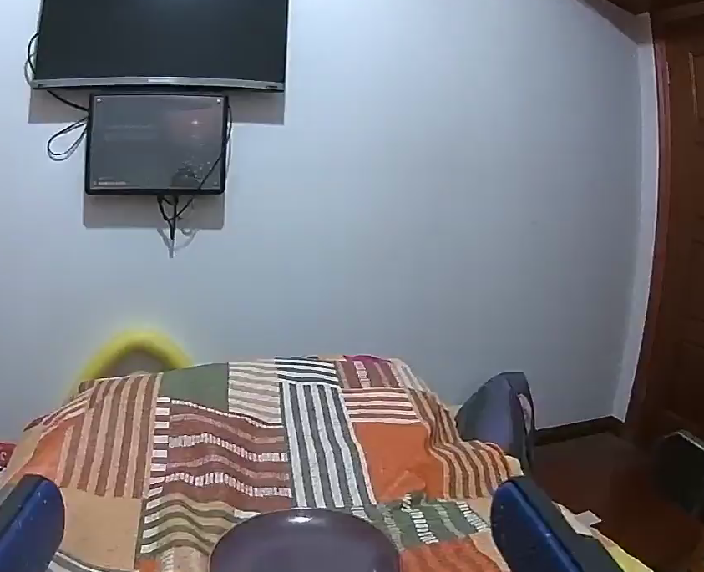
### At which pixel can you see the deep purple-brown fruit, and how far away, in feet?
no deep purple-brown fruit in view

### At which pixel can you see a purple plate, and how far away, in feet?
(x=305, y=571), 1.5 feet

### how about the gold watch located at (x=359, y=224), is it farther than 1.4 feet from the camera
no gold watch in this image

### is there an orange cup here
no

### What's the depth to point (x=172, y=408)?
2.2 feet

